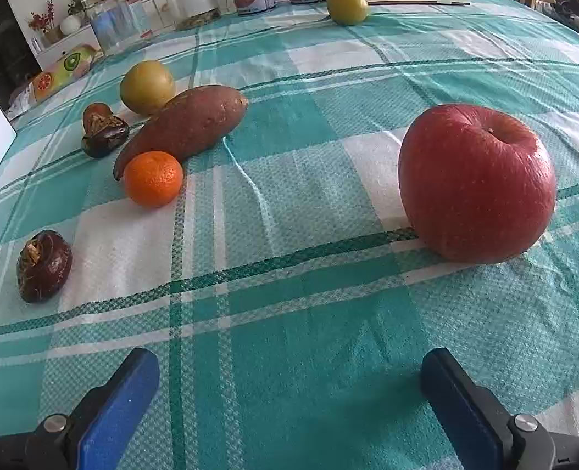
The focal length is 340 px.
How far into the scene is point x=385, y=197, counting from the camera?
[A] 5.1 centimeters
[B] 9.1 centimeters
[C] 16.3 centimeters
[C] 16.3 centimeters
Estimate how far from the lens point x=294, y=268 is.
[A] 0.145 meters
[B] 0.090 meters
[A] 0.145 meters
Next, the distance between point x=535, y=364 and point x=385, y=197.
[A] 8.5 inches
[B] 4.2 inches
[B] 4.2 inches
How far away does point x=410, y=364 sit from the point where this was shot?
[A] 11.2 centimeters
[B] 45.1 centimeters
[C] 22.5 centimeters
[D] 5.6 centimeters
[A] 11.2 centimeters
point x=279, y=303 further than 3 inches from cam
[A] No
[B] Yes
[B] Yes
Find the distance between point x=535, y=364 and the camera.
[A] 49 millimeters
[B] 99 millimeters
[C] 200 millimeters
[B] 99 millimeters
